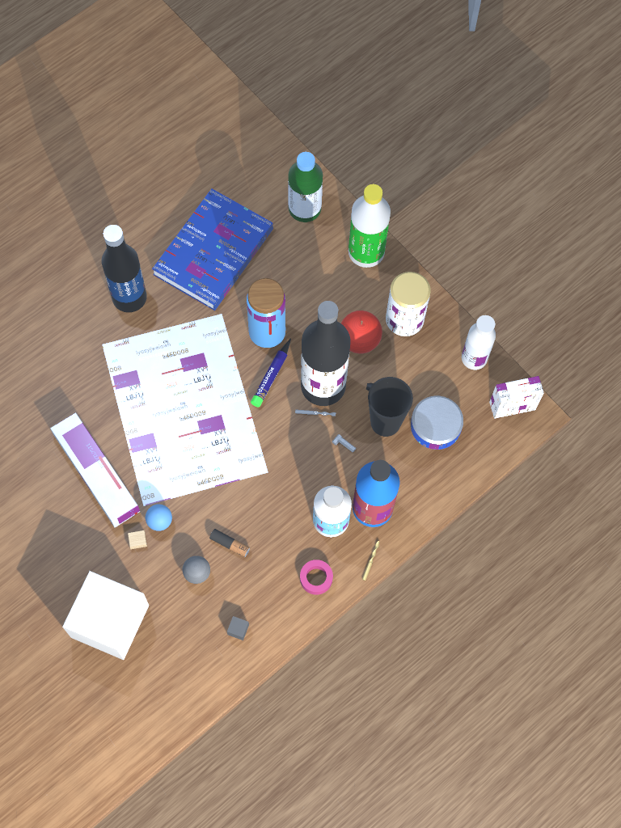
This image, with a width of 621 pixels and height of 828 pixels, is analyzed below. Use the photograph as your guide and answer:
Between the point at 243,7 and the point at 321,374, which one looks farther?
the point at 243,7

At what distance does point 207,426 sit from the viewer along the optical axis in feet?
7.351

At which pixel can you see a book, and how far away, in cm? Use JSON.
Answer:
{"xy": [213, 249], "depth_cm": 232.9}

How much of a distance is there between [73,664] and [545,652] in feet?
3.786

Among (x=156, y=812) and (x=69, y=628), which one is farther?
(x=156, y=812)

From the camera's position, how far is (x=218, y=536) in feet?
7.076

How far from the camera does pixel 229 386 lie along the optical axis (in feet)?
7.434

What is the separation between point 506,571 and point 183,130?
1175 mm

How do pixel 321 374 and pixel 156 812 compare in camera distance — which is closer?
pixel 321 374

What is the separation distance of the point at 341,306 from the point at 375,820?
3.580ft

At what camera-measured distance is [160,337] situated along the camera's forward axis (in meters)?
2.295

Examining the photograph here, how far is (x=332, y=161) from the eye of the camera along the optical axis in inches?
128.37

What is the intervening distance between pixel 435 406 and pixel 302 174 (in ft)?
1.463

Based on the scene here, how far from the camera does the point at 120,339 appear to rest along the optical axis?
2.294 meters

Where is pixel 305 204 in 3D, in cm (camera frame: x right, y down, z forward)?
(-0.9, -36.0, 231.5)

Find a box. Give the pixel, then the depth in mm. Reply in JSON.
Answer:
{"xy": [95, 470], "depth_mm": 2175}

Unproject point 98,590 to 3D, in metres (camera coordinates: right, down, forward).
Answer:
(-0.323, 0.269, 2.053)

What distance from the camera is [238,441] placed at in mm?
2232

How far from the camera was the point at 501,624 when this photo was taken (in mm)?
2873
